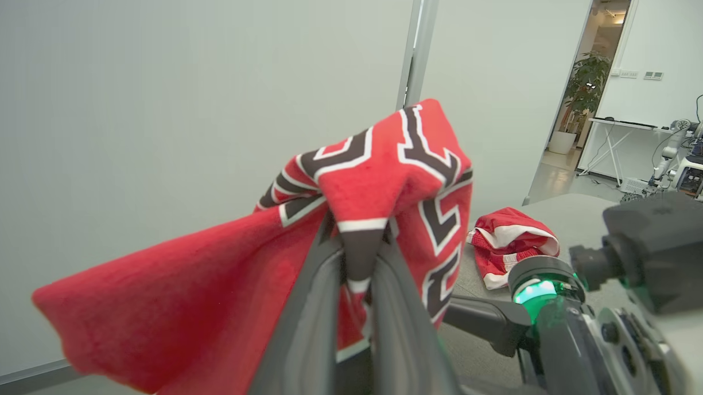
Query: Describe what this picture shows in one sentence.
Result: A robot gripper holds up a red cloth with black and white lettering in a white-walled room, with another robot arm and a second red and white cloth on a table to the right.
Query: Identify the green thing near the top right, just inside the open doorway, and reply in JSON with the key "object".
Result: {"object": "potted plant"}
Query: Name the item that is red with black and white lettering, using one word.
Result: Cloth
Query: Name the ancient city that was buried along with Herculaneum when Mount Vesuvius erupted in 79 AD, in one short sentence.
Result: The city was Pompeii.
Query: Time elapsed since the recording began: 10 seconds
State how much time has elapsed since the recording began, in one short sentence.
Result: 10 seconds have elapsed since the recording began.
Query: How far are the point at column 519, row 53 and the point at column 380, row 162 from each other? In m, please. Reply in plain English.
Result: Measured point to point, the point at column 519, row 53 and the point at column 380, row 162 are 1.177 m apart.
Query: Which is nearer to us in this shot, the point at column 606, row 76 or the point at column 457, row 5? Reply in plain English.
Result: Of the point at column 606, row 76 and the point at column 457, row 5, the one in front from the camera's view is the point at column 457, row 5.
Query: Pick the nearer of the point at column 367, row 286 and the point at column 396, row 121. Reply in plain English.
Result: Of the point at column 367, row 286 and the point at column 396, row 121, the lower depth value goes to the point at column 367, row 286.
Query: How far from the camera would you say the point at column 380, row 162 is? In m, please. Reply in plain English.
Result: From the viewpoint of this photo, the point at column 380, row 162 is 0.082 m away.
